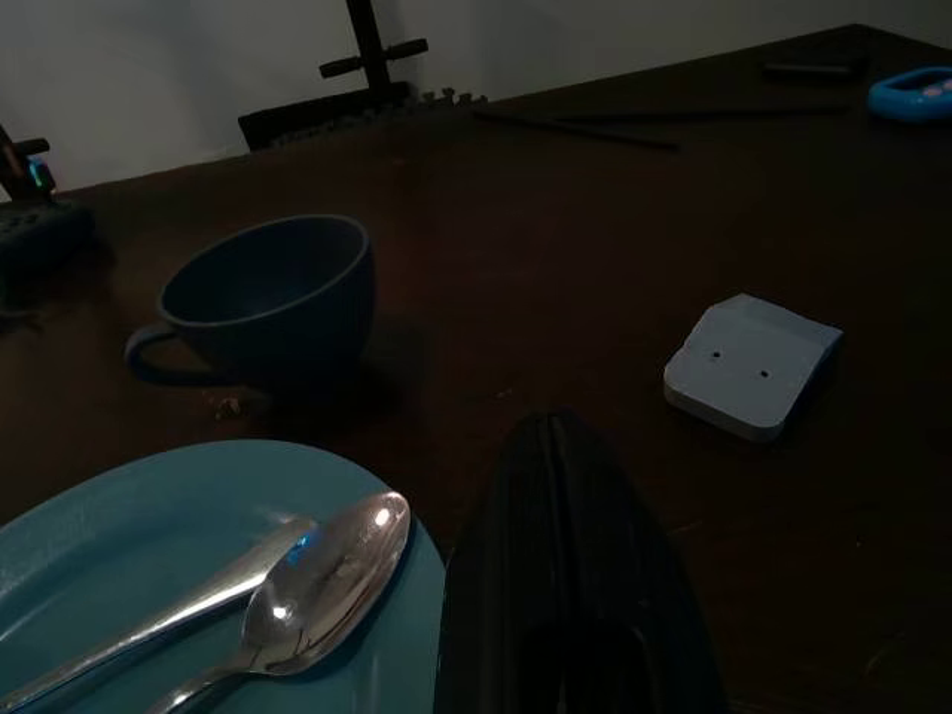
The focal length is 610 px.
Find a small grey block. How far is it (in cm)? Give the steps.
Pixel: (751, 366)
Edge pixels: (694, 328), (802, 396)
Span in pixels = √((802 − 694)² + (396 − 328)²) = 128 px
True span ≈ 4.9 cm
Depth = focal length × true span / span in pixels = 610 × 4.9 / 128 = 23.4 cm
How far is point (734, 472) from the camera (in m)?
0.210
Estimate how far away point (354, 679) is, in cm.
17.2
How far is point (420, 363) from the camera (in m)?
0.293
